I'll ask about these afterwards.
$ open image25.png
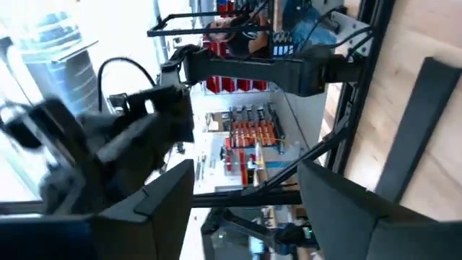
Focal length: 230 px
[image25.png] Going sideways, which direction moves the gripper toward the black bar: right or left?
right
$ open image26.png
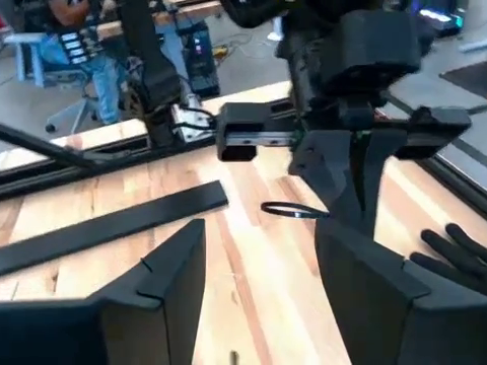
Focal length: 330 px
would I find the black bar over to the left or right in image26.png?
left
